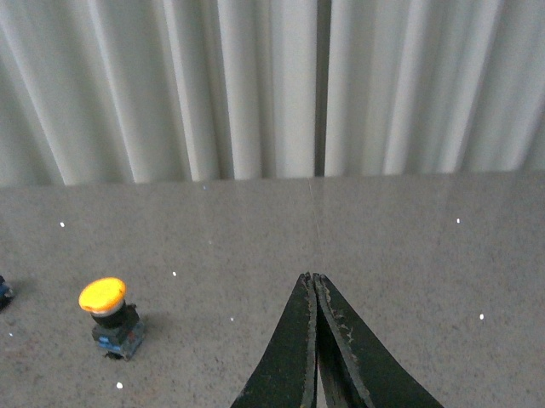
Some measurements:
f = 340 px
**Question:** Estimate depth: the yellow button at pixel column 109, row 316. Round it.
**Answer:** Approximately 12in.

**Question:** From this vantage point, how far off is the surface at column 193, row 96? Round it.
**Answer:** Approximately 23in.

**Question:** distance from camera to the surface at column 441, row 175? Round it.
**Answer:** Approximately 26in.

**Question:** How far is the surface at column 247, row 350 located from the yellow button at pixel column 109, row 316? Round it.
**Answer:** Approximately 5in.

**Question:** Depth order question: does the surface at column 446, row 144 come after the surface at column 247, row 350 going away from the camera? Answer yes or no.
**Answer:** Yes.

